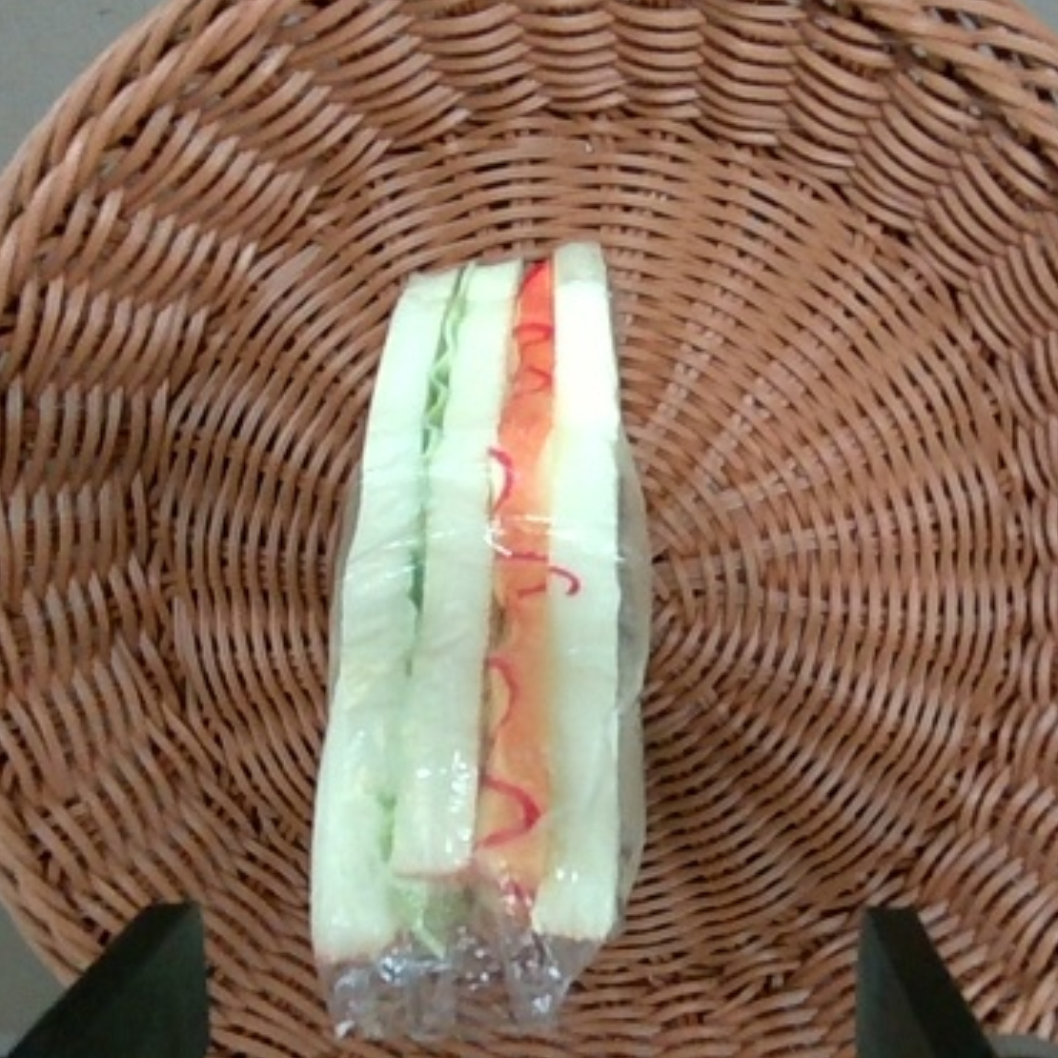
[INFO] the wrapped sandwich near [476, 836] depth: 17.0 cm
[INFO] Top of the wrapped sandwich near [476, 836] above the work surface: 13.3 cm
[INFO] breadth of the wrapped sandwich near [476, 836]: 5.3 cm
